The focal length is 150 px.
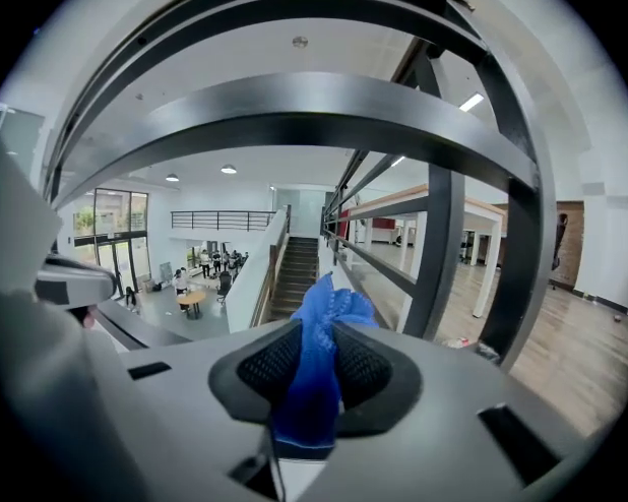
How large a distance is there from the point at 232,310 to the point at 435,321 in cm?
271.1

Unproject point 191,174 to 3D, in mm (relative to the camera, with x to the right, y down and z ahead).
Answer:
(-5673, -3500, 5515)

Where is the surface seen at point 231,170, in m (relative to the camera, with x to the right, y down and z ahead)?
(-2.826, -2.731, 4.475)

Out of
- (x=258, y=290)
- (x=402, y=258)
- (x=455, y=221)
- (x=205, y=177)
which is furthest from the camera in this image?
(x=205, y=177)

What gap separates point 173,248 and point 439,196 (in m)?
10.053

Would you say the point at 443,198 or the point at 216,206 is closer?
the point at 443,198

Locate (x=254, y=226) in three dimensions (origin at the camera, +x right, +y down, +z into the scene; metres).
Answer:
(-2.583, -1.074, 6.364)

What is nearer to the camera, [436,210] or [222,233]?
[436,210]

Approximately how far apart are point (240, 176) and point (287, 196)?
256.9cm

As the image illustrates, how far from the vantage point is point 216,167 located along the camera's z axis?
5.456 metres

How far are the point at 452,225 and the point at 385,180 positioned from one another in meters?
6.624

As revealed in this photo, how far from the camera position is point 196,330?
3766mm

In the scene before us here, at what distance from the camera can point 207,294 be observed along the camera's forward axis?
19.539 feet

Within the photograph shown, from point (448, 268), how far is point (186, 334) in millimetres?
5729

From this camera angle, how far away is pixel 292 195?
7.657 metres

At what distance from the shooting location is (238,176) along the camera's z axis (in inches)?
230.55

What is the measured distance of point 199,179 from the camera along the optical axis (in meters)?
5.792

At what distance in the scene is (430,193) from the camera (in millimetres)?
244

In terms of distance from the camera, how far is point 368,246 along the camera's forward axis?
196.3cm

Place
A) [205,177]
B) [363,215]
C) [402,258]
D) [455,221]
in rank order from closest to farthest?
[455,221] < [363,215] < [402,258] < [205,177]

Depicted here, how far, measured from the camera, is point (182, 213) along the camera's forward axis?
6.221 metres

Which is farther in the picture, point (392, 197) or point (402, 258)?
point (402, 258)

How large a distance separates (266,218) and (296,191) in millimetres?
2385
